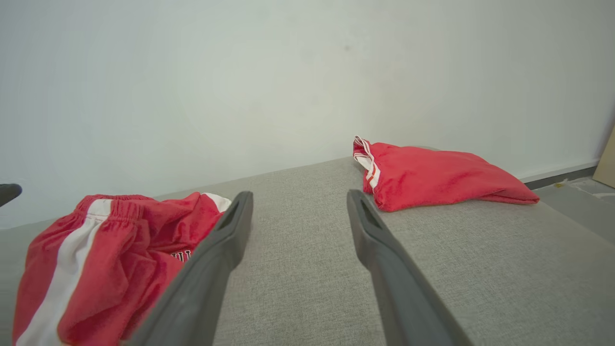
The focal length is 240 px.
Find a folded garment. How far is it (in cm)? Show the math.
Location: (432, 175)
Opposite edges: (364, 172), (539, 199)
Size in the image = √((539 − 364)² + (199 − 172)²) = 177 px
Real size ≈ 21.4 cm
Depth = focal length × real size / size in the image = 240 × 21.4 / 177 = 29.0 cm
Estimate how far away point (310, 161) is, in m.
0.652
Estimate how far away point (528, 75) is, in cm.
61.6
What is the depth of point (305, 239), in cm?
27.1
